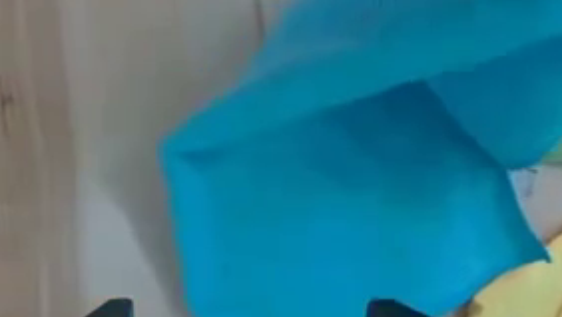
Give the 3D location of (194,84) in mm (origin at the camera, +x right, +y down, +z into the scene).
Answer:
(-39, -32, 285)

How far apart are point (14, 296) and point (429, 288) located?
0.19m

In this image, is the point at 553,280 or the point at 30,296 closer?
the point at 30,296

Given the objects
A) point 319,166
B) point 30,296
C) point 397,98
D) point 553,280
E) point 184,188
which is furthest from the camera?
point 553,280

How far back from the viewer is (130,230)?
0.841ft

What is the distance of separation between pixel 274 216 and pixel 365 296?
0.185ft

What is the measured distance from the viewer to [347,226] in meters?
0.30

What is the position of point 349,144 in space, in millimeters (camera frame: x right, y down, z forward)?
(30, -6, 309)

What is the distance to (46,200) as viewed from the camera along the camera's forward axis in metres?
0.24

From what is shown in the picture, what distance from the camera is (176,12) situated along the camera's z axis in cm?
28.8

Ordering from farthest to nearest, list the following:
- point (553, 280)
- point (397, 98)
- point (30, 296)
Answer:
point (553, 280) → point (397, 98) → point (30, 296)

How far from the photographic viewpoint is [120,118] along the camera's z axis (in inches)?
10.43

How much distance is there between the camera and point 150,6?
283 millimetres

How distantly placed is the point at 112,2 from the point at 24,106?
0.06m

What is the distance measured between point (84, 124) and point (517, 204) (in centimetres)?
21.8

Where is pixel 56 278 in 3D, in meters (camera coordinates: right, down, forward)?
(-0.086, 0.046, 0.238)

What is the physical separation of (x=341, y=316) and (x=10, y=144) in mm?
158

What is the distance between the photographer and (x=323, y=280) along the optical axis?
28.8 centimetres

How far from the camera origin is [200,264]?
0.26 m

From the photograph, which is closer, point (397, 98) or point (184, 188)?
point (184, 188)

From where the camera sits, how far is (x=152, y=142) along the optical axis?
0.27 metres

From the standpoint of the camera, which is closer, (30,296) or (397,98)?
(30,296)

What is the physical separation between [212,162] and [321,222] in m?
0.06
